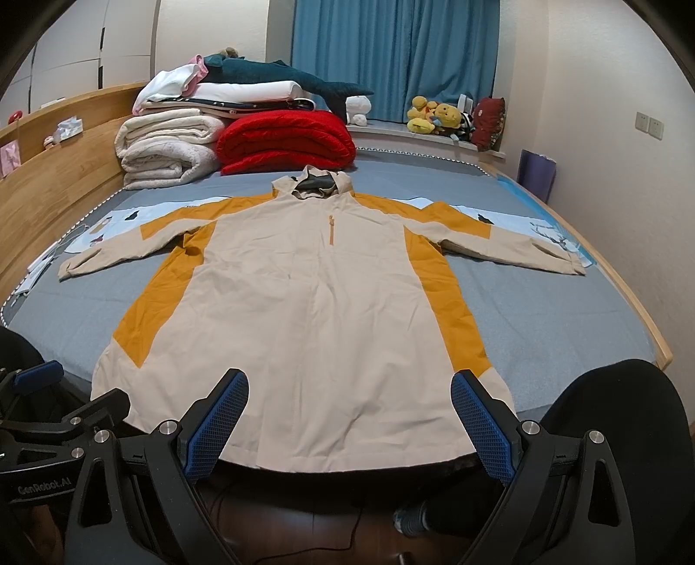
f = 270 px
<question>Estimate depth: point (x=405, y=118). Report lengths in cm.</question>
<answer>177.1</answer>
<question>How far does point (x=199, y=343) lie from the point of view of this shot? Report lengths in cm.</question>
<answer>33.3</answer>
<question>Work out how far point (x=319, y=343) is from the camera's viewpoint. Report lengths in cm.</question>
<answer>35.1</answer>
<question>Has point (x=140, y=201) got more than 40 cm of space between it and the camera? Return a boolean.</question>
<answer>true</answer>
